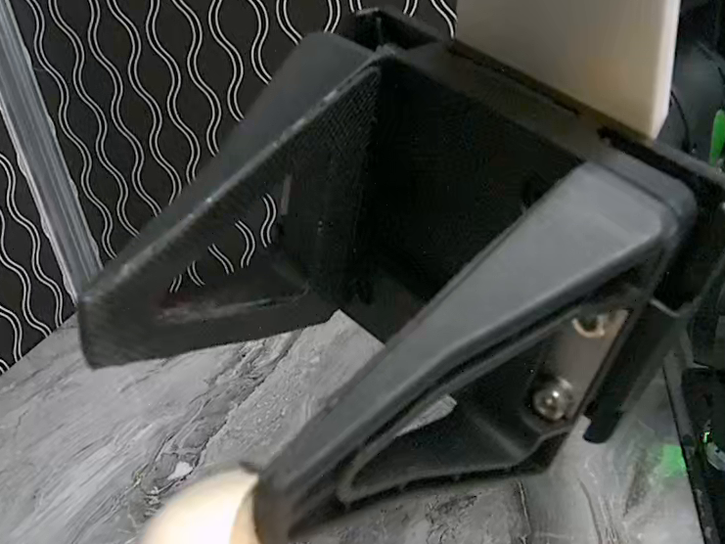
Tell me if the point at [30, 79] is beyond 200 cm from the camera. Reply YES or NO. NO
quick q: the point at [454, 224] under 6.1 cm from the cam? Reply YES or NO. NO
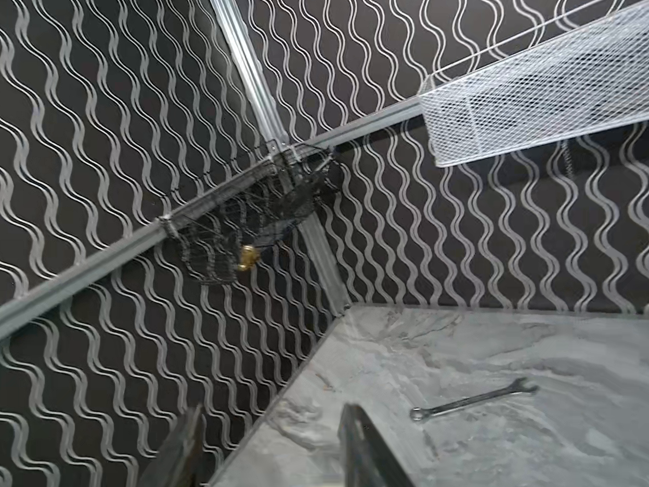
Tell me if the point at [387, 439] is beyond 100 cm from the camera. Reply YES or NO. NO
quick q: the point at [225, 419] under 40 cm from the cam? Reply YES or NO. NO
